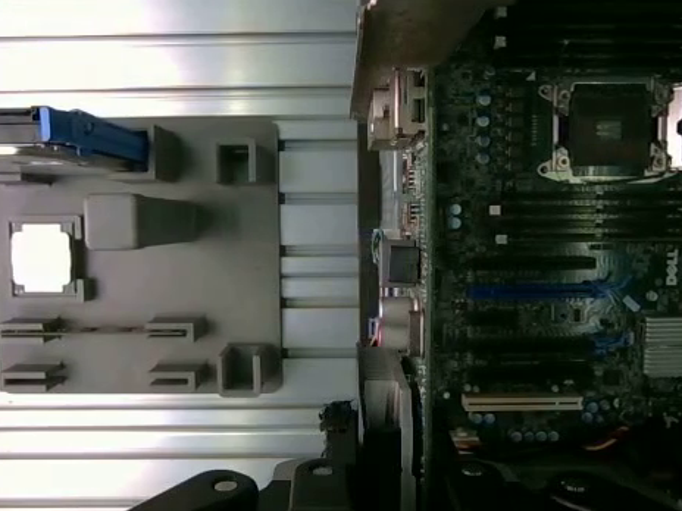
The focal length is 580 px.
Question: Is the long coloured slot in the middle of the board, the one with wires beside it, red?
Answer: No, it's blue.

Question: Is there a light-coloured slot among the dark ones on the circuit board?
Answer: Yes, there is a cream-coloured slot near the lower part of the board.

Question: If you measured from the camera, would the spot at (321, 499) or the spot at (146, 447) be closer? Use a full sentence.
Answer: Between the spot at (146, 447) and the spot at (321, 499), the nearer to the camera turns out to be the spot at (321, 499).

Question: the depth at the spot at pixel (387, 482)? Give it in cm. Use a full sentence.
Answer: The z-distance from the camera to the spot at pixel (387, 482) is 12.3cm.

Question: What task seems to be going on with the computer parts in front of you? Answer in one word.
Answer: Assembly

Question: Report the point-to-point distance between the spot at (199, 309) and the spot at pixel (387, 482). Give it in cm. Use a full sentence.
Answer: The 3D distance between the spot at (199, 309) and the spot at pixel (387, 482) comes to 33.8cm.

